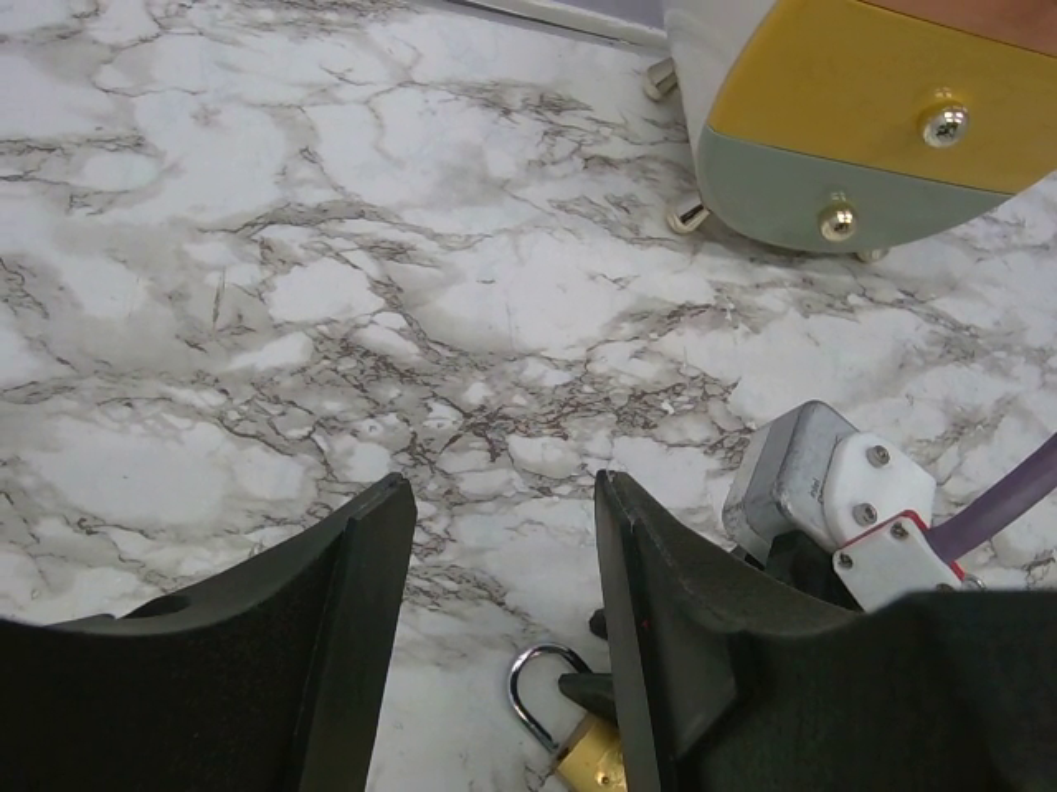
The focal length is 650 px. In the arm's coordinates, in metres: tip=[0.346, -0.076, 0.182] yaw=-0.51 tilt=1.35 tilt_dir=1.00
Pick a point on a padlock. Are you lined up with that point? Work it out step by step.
Padlock: at (588, 759)
Going straight down, the gripper lands at: (416, 605)
Error right in the picture ≈ 0.078 m
Error up in the picture ≈ -0.063 m
Picture right, in the arm's axes = (cos(yaw), sin(yaw)) = (cos(-0.51), sin(-0.51)) = (0.873, -0.488)
Picture up, in the arm's axes = (-sin(yaw), cos(yaw)) = (0.488, 0.873)
Move = error right · picture right + error up · picture up = 0.078 · (0.873, -0.488) + (-0.063) · (0.488, 0.873) = (0.037, -0.093) m
New position = tip + move = (0.346, -0.076) + (0.037, -0.093) = (0.383, -0.169) m
Length of the move = √(0.037² + (-0.093)²) = 0.100 m
Lined up (within 0.02 m)? 0.100 ≥ 0.02, so no
